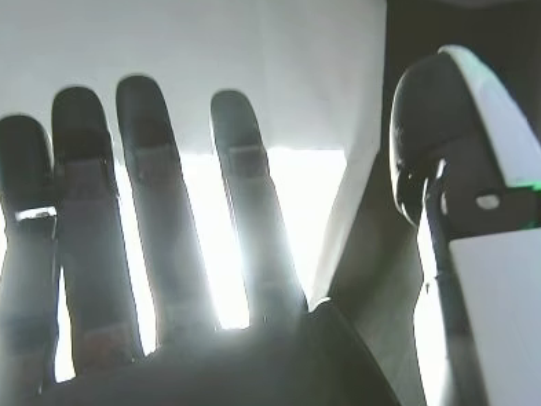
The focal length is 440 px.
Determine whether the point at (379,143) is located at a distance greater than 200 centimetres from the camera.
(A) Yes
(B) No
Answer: (B) No
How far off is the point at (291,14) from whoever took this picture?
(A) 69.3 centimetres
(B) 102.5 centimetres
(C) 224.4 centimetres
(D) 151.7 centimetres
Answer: (A) 69.3 centimetres
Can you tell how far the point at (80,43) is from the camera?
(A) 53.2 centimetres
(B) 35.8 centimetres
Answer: (A) 53.2 centimetres
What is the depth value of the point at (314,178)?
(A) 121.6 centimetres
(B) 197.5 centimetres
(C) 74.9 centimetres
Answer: (C) 74.9 centimetres
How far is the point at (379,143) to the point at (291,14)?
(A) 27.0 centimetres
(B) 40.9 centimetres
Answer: (A) 27.0 centimetres
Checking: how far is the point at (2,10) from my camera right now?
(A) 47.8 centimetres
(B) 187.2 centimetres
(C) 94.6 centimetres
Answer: (A) 47.8 centimetres
